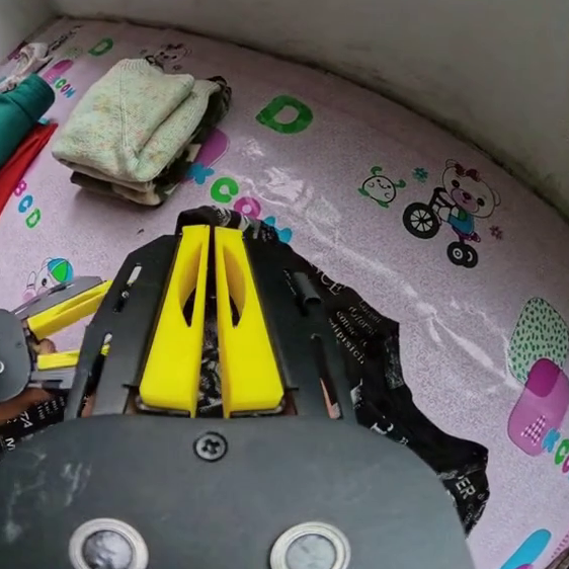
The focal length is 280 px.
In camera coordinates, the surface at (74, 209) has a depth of 41.7 centimetres.
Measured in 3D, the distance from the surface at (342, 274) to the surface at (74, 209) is 48.3 centimetres.
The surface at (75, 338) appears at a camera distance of 35.9 centimetres.
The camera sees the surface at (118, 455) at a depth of 4.3 centimetres.
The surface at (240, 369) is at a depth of 7.1 centimetres.
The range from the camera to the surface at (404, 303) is 37.7 centimetres.
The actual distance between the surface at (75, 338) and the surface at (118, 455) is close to 42.9 centimetres.
